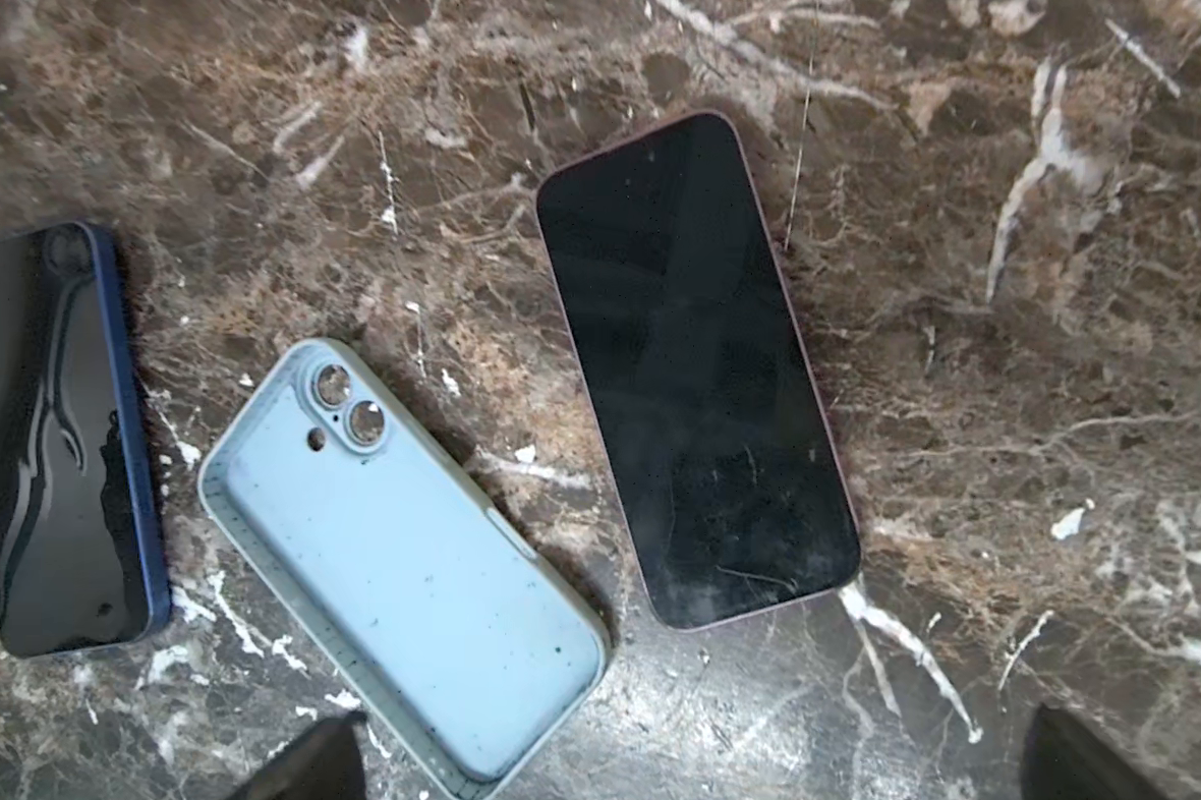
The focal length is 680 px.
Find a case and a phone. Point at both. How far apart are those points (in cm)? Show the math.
Case: pixel (405, 572), depth ≈ 23.7 cm
Phone: pixel (695, 368), depth ≈ 21.8 cm
Gap in the image plane ≈ 12.1 cm
Depth gap = 23.7 − 21.8 = 1.9 cm
Straight-line distance = √(gap in the image plane² + depth gap²) = √(12.1² + 1.9²) = 12.2 cm
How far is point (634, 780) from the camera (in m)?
0.226
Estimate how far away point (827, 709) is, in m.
0.217
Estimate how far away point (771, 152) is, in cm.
22.4
